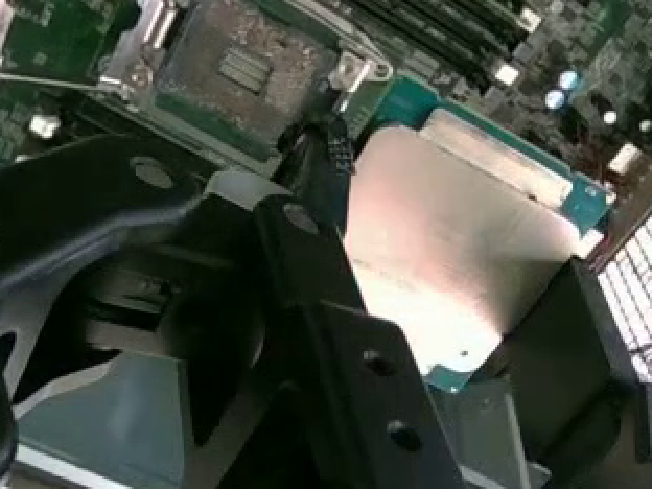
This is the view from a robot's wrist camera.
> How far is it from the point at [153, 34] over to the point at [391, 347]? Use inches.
That's roughly 10.4 in.
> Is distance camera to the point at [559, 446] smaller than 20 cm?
yes
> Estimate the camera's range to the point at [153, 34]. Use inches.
About 13.0 in from the camera.
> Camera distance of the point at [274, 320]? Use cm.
It's roughly 9.7 cm from the lens.
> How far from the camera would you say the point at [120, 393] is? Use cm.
Estimated at 30.1 cm.
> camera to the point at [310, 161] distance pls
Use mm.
Estimated at 143 mm.
